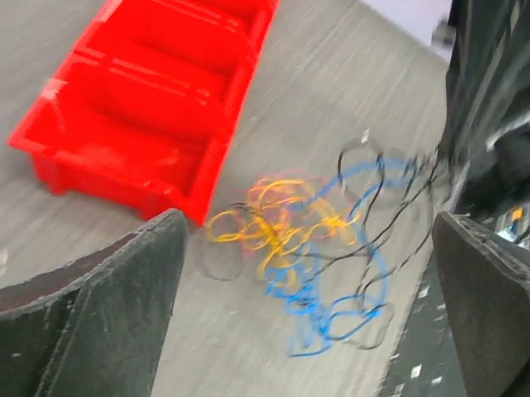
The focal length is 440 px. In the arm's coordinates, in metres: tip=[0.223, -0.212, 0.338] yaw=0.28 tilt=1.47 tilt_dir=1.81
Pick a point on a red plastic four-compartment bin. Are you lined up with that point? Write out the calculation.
Red plastic four-compartment bin: pixel (123, 133)
Going straight down, the gripper lands at: (198, 370)
Error right in the image ≈ -0.120 m
Error up in the image ≈ 0.241 m
Image right, in the arm's axes = (cos(yaw), sin(yaw)) = (cos(0.28), sin(0.28)) = (0.961, 0.276)
Image up, in the arm's axes = (-sin(yaw), cos(yaw)) = (-0.276, 0.961)
Move = error right × image right + error up × image up = -0.120 × (0.961, 0.276) + 0.241 × (-0.276, 0.961) = (-0.182, 0.198) m
Goal = tip + move = (0.223, -0.212) + (-0.182, 0.198) = (0.041, -0.014) m
Distance to move = √((-0.182)² + 0.198²) = 0.269 m
Lined up (within 0.02 m)? 0.269 ≥ 0.02, so no
